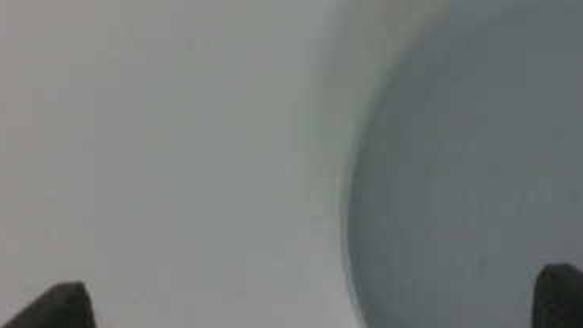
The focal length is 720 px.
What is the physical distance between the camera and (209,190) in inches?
10.50

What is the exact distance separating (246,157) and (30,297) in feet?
0.306

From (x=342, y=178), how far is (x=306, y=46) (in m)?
0.051

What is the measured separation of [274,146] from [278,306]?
0.060m

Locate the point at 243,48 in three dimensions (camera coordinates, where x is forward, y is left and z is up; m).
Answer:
(0.265, 0.018, 0.043)

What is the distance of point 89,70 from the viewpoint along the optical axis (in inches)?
10.31

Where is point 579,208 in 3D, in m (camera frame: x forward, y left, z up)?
(0.270, -0.109, -0.017)

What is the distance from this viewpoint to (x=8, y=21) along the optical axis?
0.850 feet

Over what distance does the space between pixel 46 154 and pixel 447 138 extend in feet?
0.484

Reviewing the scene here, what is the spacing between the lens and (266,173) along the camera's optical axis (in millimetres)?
267

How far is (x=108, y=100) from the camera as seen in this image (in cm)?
26.3

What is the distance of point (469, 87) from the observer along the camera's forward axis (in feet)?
0.873

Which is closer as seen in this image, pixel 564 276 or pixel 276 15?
pixel 564 276

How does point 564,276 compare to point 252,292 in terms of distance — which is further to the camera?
point 252,292

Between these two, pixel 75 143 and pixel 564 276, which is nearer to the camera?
pixel 564 276

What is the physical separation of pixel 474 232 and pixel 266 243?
7.8cm

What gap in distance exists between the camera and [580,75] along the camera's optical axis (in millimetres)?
267

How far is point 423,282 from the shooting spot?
27.0 cm

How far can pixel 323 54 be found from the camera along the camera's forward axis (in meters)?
0.266

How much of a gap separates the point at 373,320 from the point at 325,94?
0.086 m

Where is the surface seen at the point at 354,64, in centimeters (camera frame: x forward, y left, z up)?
(26.7, -2.3, 3.7)
